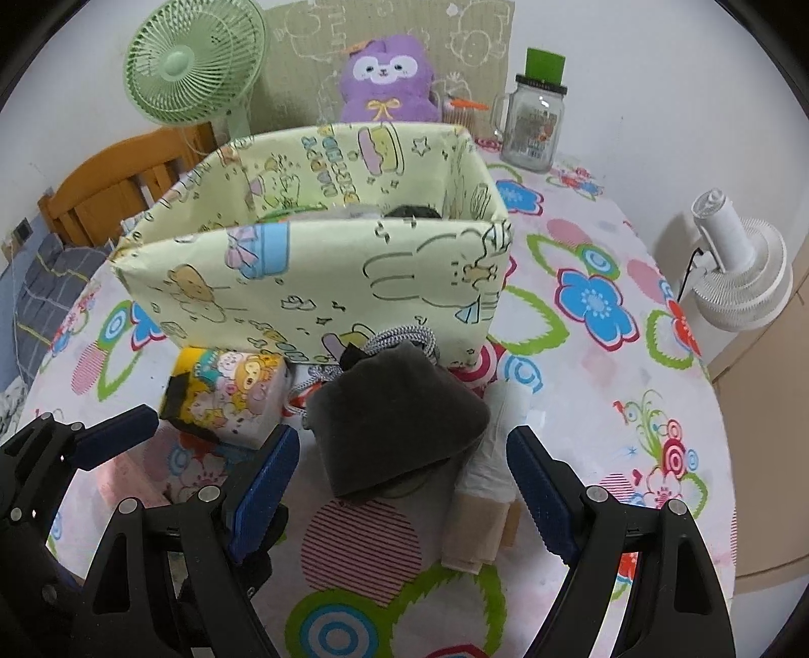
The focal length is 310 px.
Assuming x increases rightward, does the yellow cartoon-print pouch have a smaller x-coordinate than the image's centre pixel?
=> Yes.
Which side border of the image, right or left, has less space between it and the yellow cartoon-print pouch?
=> Left.
